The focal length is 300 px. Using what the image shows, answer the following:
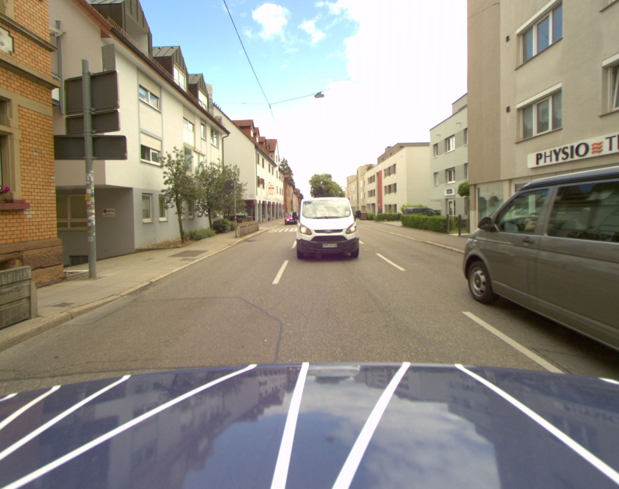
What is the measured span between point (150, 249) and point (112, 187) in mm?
3432

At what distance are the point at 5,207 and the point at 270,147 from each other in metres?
44.4

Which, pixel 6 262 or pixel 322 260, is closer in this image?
pixel 6 262

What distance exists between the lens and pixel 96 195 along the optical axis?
12684 millimetres

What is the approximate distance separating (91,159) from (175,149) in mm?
7399

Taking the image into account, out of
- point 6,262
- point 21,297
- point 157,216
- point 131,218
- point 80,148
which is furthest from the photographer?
point 157,216

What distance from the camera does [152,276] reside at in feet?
26.7

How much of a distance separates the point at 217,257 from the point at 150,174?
635 cm

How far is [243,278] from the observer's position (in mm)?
7659

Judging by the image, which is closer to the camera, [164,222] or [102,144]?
[102,144]

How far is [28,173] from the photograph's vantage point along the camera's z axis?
590 centimetres

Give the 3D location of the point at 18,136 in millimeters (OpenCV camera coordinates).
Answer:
(-5952, -2164, 5638)

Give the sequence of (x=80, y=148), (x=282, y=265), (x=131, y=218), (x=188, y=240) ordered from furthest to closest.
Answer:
1. (x=188, y=240)
2. (x=131, y=218)
3. (x=282, y=265)
4. (x=80, y=148)

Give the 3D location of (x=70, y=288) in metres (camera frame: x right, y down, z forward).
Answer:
(-5.61, 0.99, 6.85)

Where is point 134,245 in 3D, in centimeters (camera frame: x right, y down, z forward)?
(-794, 3, 1303)

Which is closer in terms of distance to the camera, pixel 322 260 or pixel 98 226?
pixel 322 260

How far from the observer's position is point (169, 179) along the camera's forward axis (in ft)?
52.0

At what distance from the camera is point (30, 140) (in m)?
5.89

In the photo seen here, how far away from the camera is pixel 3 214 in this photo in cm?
537

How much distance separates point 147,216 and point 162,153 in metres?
3.40

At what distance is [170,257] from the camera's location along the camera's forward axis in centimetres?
1126

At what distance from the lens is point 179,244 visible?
1509 cm

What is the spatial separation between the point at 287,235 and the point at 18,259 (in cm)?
1463
